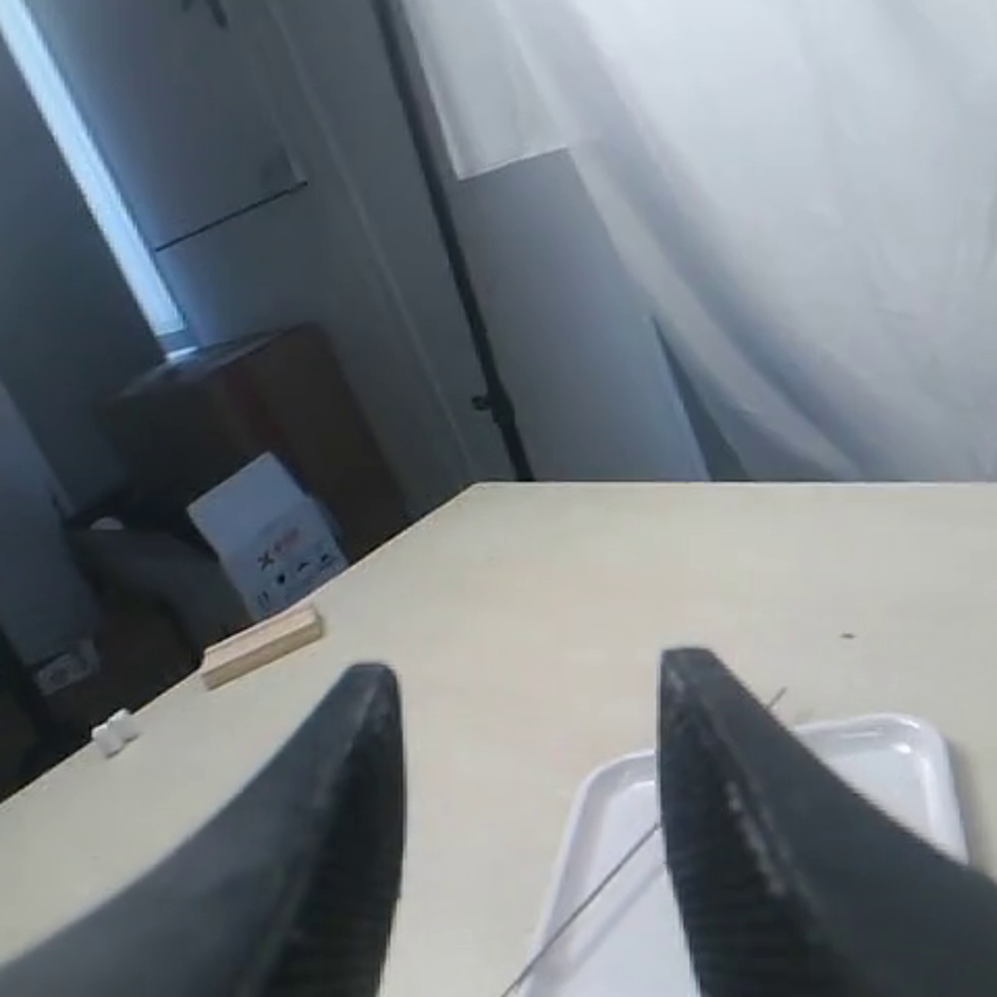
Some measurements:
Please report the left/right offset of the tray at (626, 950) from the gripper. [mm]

50 right

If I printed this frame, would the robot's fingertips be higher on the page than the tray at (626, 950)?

yes

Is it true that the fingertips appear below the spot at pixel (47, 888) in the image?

no

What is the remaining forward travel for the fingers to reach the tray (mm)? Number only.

259

